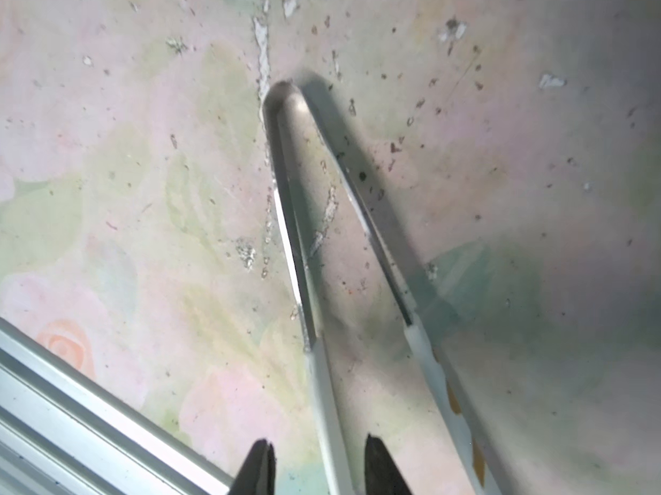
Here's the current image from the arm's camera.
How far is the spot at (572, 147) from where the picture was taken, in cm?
It's roughly 11.4cm from the lens.

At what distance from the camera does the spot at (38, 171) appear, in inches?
Somewhere near 5.5in.

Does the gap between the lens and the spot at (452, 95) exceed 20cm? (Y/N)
N.

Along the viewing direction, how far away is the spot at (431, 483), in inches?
About 5.7in.

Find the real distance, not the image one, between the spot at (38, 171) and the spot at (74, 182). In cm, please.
That's roughly 1.7cm.

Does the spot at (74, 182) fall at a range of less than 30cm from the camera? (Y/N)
Y.

